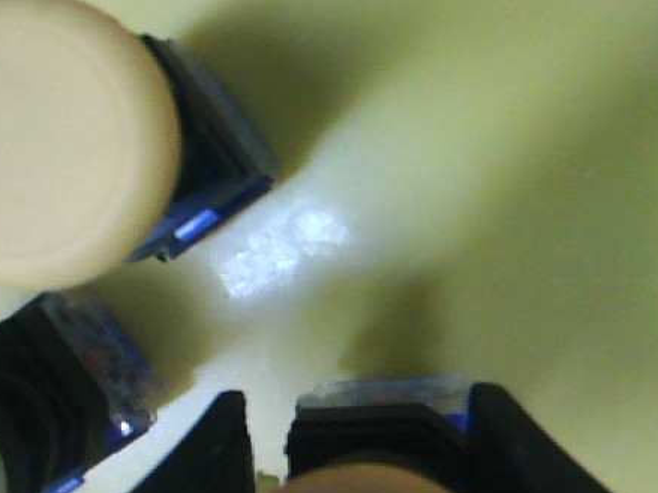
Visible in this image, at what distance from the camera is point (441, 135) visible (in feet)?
0.54

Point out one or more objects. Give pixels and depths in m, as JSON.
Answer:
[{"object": "glossy yellow tray", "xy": [601, 158], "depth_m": 0.162}]

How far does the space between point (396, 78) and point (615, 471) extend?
103mm

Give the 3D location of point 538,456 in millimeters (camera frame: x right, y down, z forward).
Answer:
(26, 26, 90)

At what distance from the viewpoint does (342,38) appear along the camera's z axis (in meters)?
0.17

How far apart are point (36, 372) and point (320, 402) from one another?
55mm

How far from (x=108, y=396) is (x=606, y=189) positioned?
0.380 feet

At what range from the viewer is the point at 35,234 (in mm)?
96

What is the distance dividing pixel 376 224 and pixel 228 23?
0.06 m

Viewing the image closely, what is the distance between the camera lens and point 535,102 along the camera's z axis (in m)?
0.16

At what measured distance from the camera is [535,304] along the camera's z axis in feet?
0.55

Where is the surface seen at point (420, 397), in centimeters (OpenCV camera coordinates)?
(2.0, 3.3, 15.9)

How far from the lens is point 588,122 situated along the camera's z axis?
0.16 metres

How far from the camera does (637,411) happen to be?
0.547 ft

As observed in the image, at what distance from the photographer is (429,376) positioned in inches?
6.72
